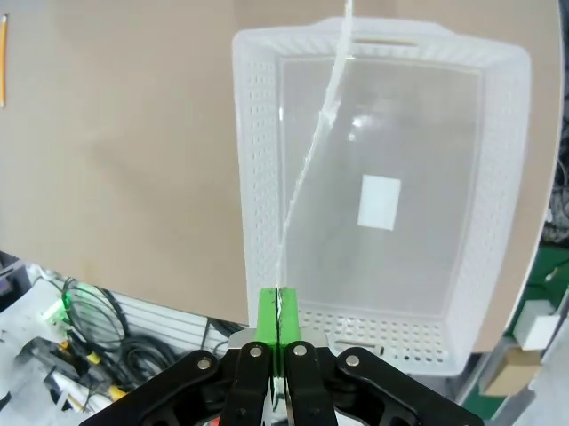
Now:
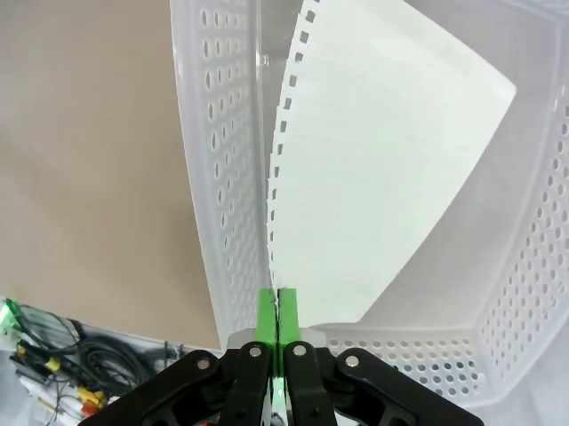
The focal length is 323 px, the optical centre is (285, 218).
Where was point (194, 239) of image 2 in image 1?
[238, 227]
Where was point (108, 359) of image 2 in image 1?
[147, 359]
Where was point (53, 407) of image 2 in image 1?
[81, 406]
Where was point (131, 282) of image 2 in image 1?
[189, 261]
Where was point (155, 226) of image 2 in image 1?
[214, 218]
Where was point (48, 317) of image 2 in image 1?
[98, 315]
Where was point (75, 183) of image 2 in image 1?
[162, 185]
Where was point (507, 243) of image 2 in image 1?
[458, 241]
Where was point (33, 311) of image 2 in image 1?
[84, 309]
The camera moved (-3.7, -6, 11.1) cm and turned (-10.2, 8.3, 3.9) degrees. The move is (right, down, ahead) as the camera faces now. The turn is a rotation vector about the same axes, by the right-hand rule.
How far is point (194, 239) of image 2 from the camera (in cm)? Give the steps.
In image 1: (238, 227)
Lens distortion: small
Without the rotation = (238, 227) rotated by (10.2, -8.3, -3.9) degrees = (187, 173)
Shift in y = 173 - 239 = -66 px
Pixels from centre = 173 - 218 = -45 px
Depth = (focal length · move down - pixels from centre · move ahead) / shift = (323 · (-6) - (-45) · 11.1) / (-66) = (-1938 - (-499.5)) / (-66) = -1438.5 / (-66) = 21.8 cm
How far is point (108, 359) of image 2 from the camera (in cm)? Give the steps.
In image 1: (147, 359)
Lens distortion: too large to triangulate
Depth by eye ≈ 58.8 cm
